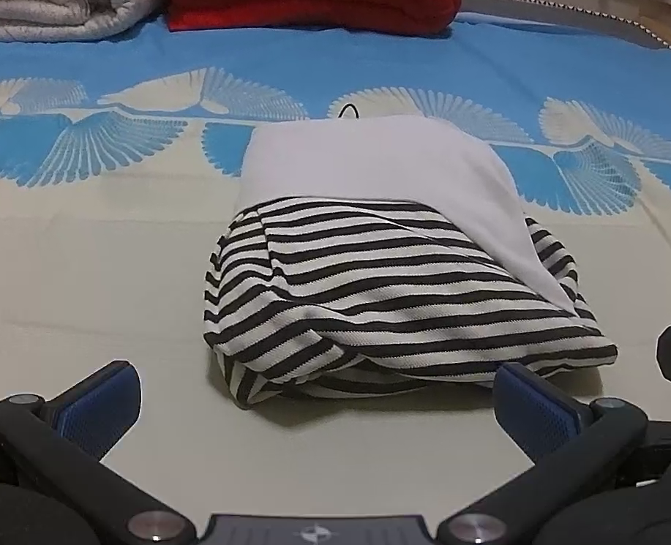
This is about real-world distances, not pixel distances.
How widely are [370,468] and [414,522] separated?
268mm

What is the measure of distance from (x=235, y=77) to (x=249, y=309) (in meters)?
0.544

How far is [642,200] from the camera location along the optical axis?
1.933 feet

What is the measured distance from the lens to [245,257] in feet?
1.138

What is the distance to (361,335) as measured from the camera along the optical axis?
315 mm

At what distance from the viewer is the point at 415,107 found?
73.5 cm

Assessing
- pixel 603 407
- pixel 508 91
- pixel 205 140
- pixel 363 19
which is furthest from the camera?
pixel 363 19

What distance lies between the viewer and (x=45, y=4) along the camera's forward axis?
83.7 centimetres

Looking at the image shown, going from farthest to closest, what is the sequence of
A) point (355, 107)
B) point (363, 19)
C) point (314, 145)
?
point (363, 19) > point (355, 107) > point (314, 145)

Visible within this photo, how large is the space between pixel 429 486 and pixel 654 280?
32.4cm

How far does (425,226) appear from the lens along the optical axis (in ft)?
1.271

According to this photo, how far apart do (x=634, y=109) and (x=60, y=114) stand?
3.038 ft

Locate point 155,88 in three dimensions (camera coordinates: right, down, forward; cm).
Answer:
(-24.4, -24.6, 68.1)

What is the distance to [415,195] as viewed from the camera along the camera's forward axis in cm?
40.9

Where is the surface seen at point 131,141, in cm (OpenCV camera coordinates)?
(-23.5, -14.9, 58.4)

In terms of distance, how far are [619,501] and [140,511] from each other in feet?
0.209

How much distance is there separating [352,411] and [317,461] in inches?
1.70

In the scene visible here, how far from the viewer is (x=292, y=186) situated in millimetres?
406

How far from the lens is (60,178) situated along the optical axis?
0.519 meters

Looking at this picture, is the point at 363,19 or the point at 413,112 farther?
the point at 363,19

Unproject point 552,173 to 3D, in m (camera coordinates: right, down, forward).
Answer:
(0.265, -0.118, 0.622)

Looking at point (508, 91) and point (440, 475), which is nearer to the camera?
point (440, 475)
